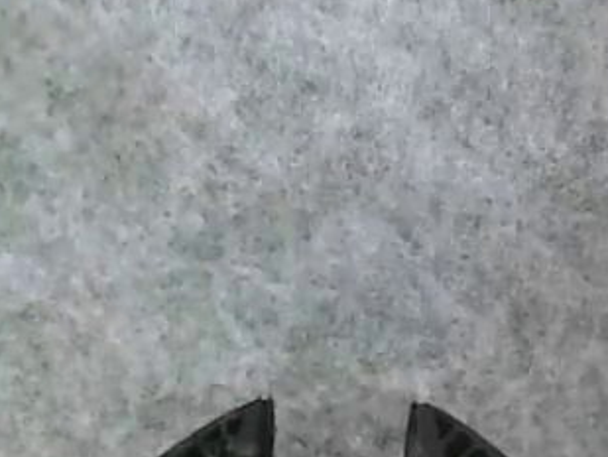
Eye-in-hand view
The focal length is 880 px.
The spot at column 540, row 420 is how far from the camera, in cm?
14.2 cm.
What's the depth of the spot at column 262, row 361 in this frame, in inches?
5.4 in.
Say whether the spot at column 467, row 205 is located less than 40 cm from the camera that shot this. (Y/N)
Y.
